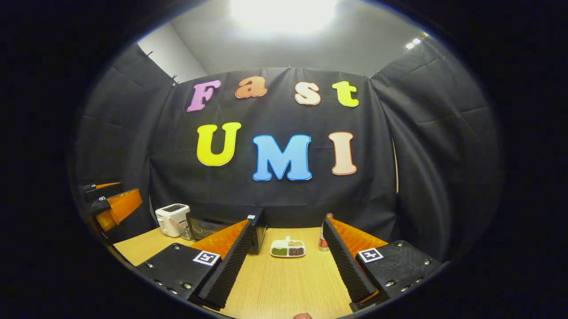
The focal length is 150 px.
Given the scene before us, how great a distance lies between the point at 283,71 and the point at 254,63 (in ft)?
3.933

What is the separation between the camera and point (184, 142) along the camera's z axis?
0.841 metres

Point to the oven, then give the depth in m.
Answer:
(208, 226), 0.477 m

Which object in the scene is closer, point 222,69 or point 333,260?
point 333,260

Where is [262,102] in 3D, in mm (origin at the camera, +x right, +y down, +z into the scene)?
(-156, -480, 901)

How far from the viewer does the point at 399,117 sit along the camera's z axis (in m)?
0.692

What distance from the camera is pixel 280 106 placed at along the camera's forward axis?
0.893 meters

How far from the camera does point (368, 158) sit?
824 mm

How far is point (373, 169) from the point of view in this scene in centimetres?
79.4

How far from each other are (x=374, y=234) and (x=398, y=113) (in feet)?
3.113

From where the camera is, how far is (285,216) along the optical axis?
0.761m

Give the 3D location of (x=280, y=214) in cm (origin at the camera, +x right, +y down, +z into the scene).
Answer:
(-2.6, 33.7, 76.2)

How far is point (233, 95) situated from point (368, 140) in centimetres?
104.9

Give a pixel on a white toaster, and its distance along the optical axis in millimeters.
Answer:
(172, 218), 490 millimeters

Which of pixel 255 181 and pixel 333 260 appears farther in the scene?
pixel 255 181

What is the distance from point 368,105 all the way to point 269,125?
31.35 inches

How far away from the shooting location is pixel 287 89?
3.046 feet

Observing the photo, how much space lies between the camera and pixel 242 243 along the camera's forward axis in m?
0.105
